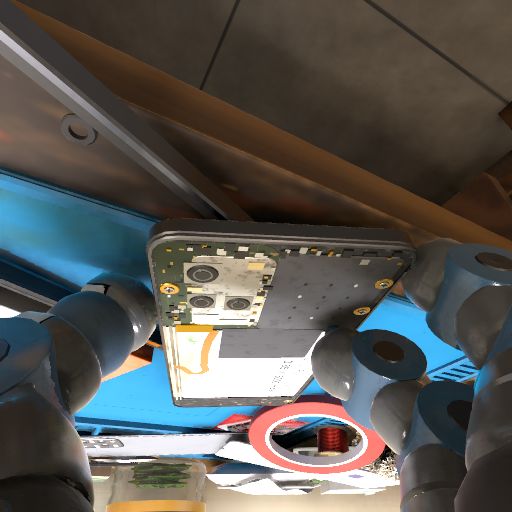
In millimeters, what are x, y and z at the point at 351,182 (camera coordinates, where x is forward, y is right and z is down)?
(112, 30, -23)

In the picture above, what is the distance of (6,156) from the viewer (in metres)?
0.090

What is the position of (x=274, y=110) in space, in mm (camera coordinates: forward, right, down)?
(877, 45, -357)

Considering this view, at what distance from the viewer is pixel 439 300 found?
0.093 metres

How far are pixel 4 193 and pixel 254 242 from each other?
0.226 feet

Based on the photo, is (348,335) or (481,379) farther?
(348,335)

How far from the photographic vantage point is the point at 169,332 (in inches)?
4.89

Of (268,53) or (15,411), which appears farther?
(268,53)

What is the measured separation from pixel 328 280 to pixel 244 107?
0.853 m

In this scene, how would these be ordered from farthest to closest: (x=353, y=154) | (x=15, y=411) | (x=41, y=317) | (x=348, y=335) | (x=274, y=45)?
(x=353, y=154)
(x=274, y=45)
(x=348, y=335)
(x=41, y=317)
(x=15, y=411)

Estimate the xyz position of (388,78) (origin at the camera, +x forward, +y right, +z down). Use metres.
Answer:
(0.826, 0.306, -0.410)

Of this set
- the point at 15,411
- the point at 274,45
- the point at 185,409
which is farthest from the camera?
the point at 274,45

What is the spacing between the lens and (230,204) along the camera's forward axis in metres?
0.094

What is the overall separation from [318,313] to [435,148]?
3.381ft

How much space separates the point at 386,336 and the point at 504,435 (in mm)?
59

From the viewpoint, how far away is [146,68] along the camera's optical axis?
0.304 feet

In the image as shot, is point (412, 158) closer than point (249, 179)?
No

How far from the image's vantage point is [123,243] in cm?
11.2

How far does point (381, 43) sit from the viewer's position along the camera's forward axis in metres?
0.768

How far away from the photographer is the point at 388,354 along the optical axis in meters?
0.102

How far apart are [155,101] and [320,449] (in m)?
0.282

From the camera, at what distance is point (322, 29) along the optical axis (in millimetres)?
743

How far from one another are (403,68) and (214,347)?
88.7 centimetres
